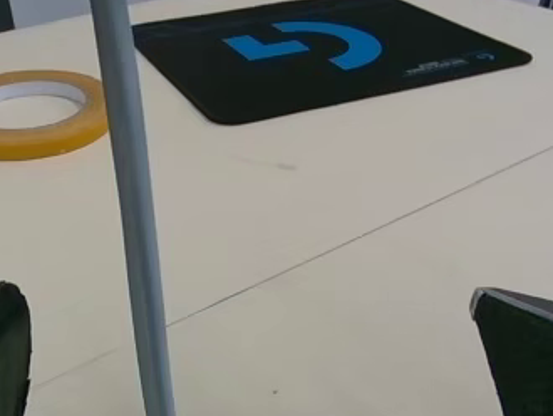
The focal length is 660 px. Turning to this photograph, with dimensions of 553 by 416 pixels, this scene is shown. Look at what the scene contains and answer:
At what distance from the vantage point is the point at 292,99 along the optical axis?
0.442 metres

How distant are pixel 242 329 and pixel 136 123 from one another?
179 mm

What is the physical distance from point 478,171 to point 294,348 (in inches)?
6.82

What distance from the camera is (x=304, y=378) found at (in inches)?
9.24

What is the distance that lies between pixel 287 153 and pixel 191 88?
0.359 feet

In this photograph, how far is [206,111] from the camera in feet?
1.390

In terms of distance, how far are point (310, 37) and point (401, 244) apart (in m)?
0.287

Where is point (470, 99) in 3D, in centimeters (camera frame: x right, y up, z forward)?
(12.6, 7.1, 46.0)

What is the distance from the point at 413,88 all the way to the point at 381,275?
22.0cm

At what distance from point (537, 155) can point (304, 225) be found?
6.14 inches

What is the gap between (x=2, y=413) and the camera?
80 mm

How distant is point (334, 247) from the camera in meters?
0.304

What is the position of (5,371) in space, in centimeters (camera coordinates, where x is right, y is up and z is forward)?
(-3.5, -2.1, 8.2)

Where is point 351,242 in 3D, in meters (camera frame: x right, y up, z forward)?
(0.033, -0.016, 0.309)

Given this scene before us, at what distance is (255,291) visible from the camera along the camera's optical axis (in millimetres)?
276

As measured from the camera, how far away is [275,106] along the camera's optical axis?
1.424 feet

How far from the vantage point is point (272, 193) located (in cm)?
34.4

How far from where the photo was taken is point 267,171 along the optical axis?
364 millimetres
